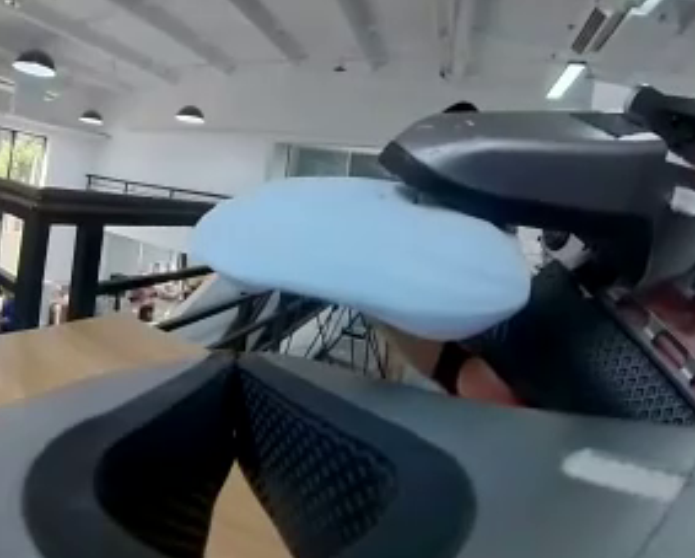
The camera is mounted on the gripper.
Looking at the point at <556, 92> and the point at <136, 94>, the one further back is the point at <136, 94>.
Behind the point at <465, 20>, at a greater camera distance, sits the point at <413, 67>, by 167 centimeters.
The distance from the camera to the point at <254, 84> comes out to 536 centimeters.
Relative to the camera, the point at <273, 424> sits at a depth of 9 centimeters.
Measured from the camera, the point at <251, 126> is 545 centimeters away.
